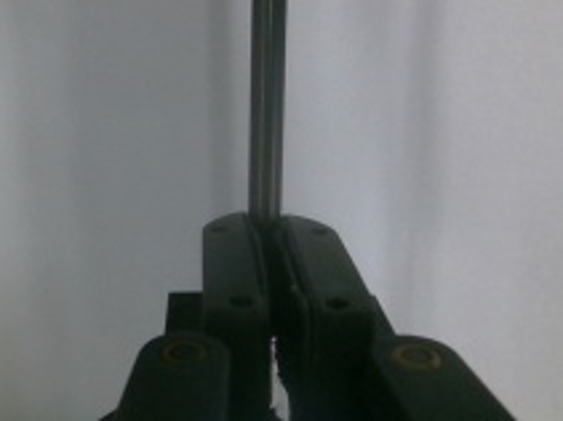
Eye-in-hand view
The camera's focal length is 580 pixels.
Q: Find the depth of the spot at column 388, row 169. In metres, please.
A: 0.161 metres
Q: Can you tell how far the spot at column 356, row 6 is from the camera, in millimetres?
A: 160 millimetres
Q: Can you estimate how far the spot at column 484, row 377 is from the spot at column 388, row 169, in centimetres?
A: 6.2 centimetres
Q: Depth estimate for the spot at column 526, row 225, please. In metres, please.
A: 0.161 metres
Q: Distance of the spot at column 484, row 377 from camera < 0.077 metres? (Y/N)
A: N
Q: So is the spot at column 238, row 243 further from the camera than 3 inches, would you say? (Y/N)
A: Y
